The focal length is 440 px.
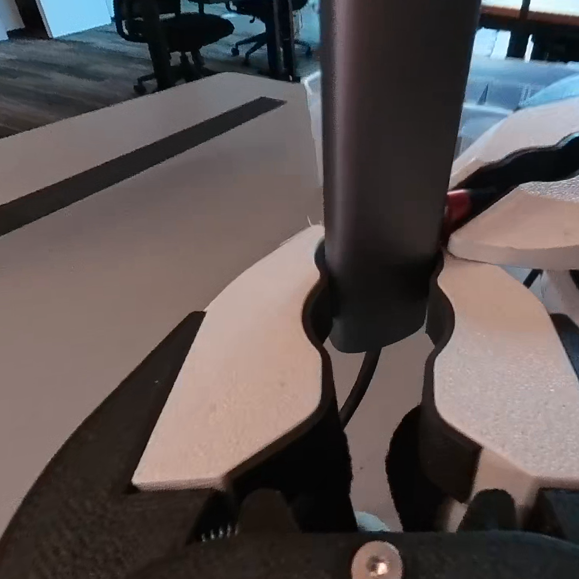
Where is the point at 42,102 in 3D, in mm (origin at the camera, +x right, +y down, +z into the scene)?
(-1439, -1161, 3009)

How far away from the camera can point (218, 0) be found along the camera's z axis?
2178 mm

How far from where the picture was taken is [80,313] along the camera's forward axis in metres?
0.318

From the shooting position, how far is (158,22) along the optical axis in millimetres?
2300

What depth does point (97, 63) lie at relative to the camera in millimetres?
3771

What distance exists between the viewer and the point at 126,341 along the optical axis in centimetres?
29.4

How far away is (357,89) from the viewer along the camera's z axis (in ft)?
0.248

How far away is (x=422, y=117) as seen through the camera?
79 mm

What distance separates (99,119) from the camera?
61.2 cm

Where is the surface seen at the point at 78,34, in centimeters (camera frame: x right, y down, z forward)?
(-191.8, -245.1, 458.5)

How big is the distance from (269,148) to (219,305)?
1.487 feet

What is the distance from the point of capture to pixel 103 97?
3.089 metres

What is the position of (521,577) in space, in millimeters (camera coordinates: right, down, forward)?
(26, 32, 46)

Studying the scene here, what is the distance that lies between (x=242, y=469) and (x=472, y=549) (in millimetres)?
33
